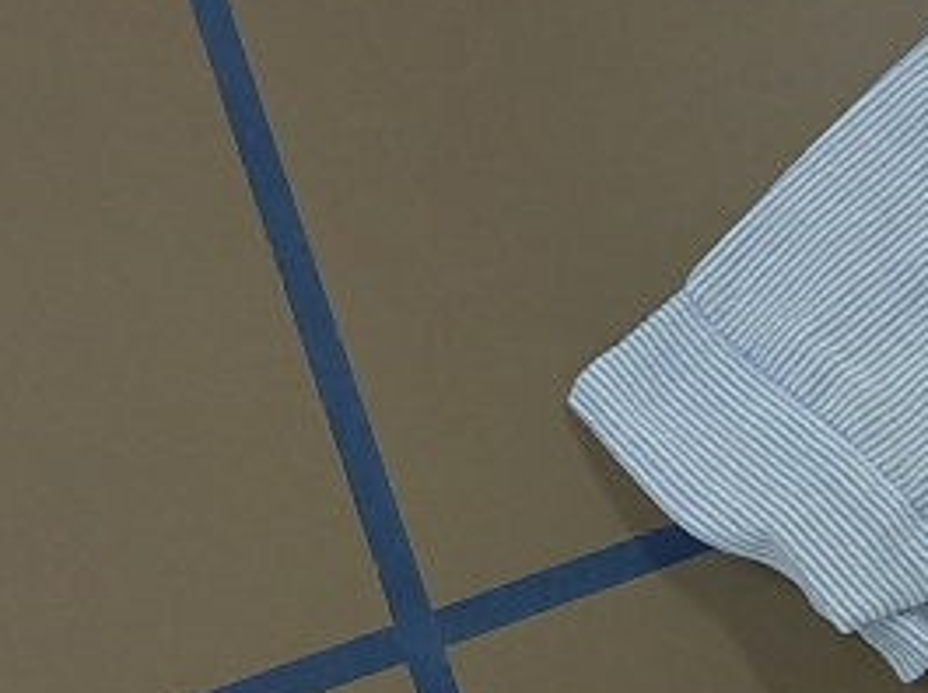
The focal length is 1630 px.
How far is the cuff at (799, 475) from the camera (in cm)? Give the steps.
Real size ≈ 4.1 cm
Edges: (732, 552), (839, 432)
Size in pixels = sqrt((839 - 732)^2 + (552 - 432)^2) = 161 px
Distance = focal length * real size / size in pixels = 1630 * 4.1 / 161 = 41.5 cm
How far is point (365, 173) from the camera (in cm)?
44.0
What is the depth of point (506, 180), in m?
0.439
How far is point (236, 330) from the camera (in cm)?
42.9
